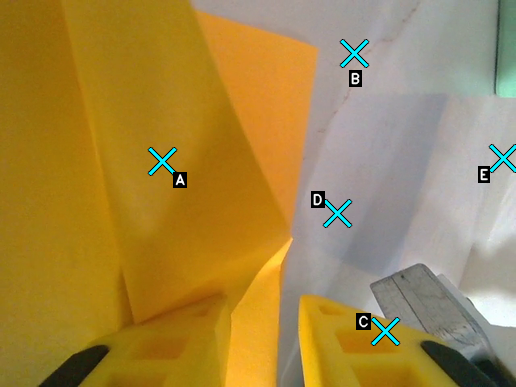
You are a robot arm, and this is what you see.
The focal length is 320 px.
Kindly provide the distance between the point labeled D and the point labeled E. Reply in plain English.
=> Around 57.9 centimeters, point to point.
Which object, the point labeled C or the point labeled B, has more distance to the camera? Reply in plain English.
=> The point labeled B.
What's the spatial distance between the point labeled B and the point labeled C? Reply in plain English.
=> Close to 9.4 centimeters.
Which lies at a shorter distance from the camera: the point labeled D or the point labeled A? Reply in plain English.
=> Going with the point labeled A.
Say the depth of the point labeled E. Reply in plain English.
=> Somewhere near 55.4 centimeters.
